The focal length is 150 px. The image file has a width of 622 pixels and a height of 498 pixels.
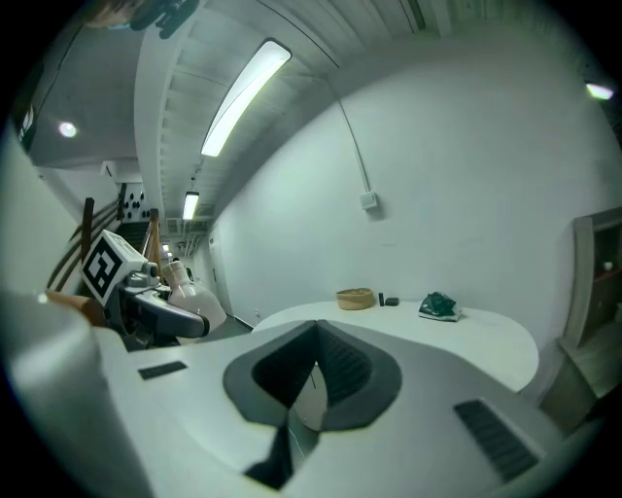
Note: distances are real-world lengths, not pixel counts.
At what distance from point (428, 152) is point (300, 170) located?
35.79 inches

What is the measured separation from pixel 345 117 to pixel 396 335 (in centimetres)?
130.0

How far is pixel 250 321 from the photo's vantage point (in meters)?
2.091

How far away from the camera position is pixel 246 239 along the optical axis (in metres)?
1.853

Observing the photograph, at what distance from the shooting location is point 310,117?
1011 mm

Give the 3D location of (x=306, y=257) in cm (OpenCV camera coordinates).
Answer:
(-5.3, 7.7, 116.4)

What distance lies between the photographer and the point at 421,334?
415mm

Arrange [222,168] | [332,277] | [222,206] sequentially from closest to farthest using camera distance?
[332,277] < [222,168] < [222,206]

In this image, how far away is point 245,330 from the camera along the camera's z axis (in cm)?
216.9

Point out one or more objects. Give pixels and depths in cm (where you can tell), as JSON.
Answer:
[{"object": "table", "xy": [467, 335]}, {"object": "bottle", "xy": [191, 295], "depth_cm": 14.4}]

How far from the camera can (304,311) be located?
2.931ft

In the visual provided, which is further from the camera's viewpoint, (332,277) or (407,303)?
(332,277)

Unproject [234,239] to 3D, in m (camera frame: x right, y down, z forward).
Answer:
(-1.237, -0.123, 2.148)

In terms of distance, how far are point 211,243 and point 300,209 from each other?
10.513 feet

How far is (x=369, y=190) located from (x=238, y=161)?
2060 mm

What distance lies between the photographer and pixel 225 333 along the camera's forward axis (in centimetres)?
207.0

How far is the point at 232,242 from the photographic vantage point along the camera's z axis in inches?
87.36

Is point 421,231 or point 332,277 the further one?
point 332,277
